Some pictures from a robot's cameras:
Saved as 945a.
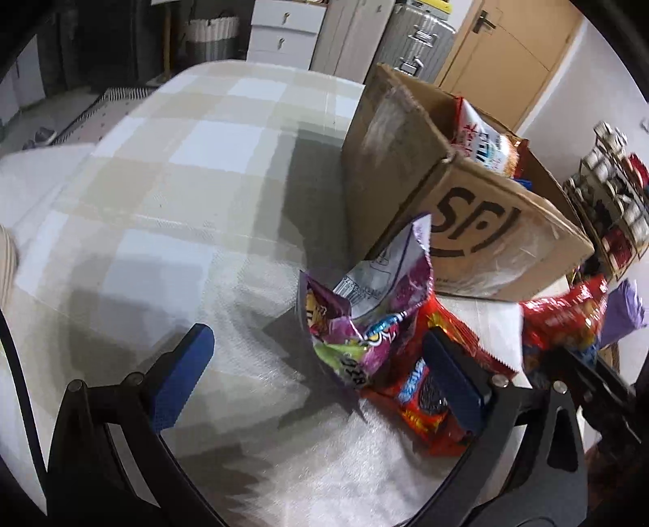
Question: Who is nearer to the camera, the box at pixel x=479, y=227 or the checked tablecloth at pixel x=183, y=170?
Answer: the box

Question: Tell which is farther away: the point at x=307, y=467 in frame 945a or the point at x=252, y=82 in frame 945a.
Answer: the point at x=252, y=82 in frame 945a

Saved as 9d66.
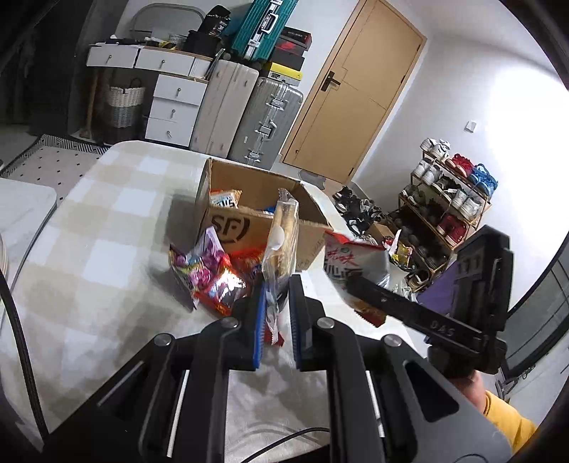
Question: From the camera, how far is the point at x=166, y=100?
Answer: 126.6 centimetres

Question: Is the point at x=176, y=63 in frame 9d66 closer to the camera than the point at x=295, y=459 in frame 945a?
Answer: no

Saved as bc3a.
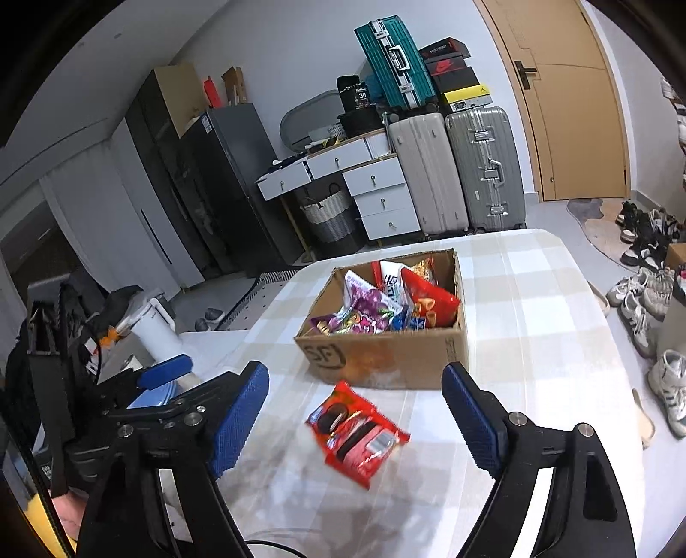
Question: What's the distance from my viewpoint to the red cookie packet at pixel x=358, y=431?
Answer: 29.0 centimetres

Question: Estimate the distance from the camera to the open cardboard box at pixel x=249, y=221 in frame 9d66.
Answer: 30.3 centimetres

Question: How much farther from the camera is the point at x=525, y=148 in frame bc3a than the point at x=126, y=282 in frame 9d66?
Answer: 135.1 centimetres

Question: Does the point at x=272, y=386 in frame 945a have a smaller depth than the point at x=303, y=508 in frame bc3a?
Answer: yes

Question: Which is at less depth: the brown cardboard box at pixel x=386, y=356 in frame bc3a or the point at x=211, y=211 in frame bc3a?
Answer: the brown cardboard box at pixel x=386, y=356 in frame bc3a

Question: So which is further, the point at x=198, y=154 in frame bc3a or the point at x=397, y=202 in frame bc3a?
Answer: the point at x=198, y=154 in frame bc3a

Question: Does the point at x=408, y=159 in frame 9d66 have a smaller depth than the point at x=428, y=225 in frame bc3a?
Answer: no

